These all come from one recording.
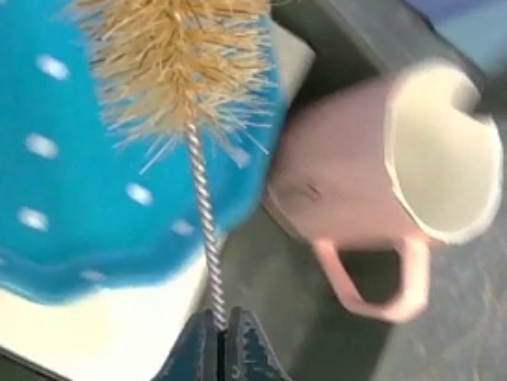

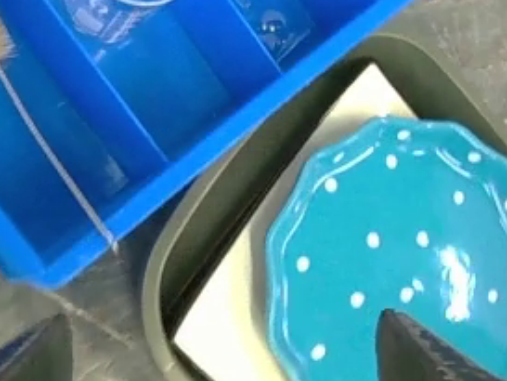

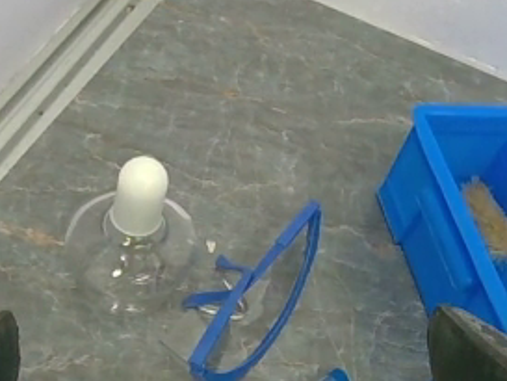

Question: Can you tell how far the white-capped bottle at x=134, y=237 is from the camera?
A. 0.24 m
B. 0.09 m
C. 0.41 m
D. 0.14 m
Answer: C.

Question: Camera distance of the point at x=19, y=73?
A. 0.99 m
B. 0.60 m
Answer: B.

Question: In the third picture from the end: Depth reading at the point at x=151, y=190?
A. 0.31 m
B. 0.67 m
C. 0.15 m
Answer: A.

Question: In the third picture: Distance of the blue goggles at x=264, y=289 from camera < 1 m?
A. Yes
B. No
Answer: A.

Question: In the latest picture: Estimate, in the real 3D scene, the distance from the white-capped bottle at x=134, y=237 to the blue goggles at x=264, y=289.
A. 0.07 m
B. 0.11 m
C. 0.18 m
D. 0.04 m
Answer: B.

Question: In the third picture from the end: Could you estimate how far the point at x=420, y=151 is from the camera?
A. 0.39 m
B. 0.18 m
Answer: A.

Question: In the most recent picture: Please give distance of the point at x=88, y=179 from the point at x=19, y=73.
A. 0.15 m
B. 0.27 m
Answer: A.

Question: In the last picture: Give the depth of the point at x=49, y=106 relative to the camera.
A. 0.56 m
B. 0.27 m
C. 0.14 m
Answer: A.

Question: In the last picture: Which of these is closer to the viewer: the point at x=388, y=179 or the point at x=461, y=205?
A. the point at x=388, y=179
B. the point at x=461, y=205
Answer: B.

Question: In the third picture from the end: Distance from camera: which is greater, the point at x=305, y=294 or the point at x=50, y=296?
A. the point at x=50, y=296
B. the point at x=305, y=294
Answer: B.

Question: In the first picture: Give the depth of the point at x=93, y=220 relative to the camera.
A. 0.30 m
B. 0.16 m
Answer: A.

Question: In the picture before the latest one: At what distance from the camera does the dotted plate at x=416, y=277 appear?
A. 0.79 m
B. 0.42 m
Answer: B.

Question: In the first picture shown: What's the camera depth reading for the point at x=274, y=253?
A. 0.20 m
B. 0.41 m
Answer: B.

